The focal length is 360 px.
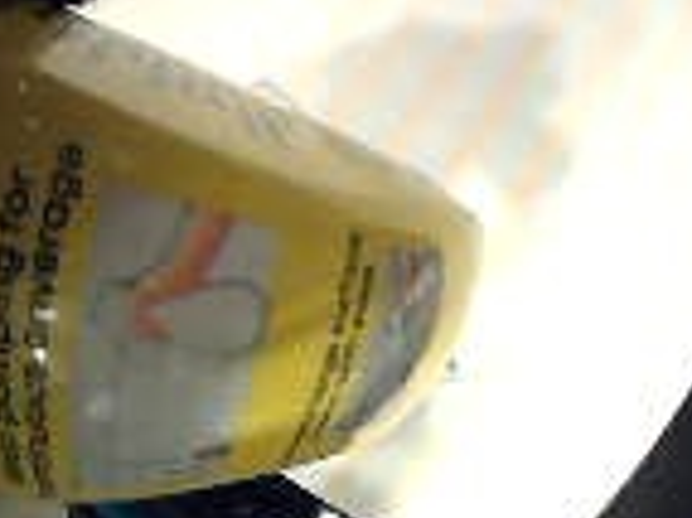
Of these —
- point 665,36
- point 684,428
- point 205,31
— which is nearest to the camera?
point 665,36

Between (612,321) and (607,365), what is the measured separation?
4.5 cm

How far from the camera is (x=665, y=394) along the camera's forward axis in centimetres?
26.5

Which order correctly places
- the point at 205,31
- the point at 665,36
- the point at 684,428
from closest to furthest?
the point at 665,36 < the point at 205,31 < the point at 684,428

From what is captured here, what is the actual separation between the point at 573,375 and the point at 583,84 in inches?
11.98

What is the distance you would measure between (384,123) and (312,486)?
0.410 m

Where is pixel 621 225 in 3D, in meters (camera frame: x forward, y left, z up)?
(0.286, -0.265, 0.032)

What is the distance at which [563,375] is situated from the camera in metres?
0.304

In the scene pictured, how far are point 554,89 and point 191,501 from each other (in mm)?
645

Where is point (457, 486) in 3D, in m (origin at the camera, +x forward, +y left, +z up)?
(0.337, -0.103, -0.243)

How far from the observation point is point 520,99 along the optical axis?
1.051ft

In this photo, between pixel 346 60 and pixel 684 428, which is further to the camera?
pixel 684 428

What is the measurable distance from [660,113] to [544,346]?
28.2 centimetres

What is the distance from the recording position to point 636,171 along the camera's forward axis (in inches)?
11.06

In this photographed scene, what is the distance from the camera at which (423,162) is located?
352mm

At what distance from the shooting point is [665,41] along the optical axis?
26.5 cm

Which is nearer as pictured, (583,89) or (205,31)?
(583,89)

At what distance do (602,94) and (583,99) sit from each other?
0.079 ft

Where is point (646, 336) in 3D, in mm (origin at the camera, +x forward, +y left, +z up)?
(276, -290, -83)

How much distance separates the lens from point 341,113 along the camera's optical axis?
0.384m

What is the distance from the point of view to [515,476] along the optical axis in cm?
31.6

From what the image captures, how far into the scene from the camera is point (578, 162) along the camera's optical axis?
301mm
